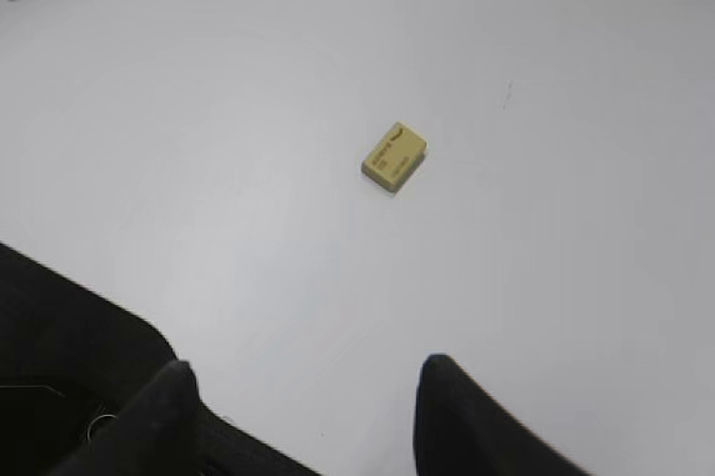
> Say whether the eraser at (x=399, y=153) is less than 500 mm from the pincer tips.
Yep
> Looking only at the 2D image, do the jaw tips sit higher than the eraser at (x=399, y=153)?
Nope
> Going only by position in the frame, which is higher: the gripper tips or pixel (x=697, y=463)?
The gripper tips
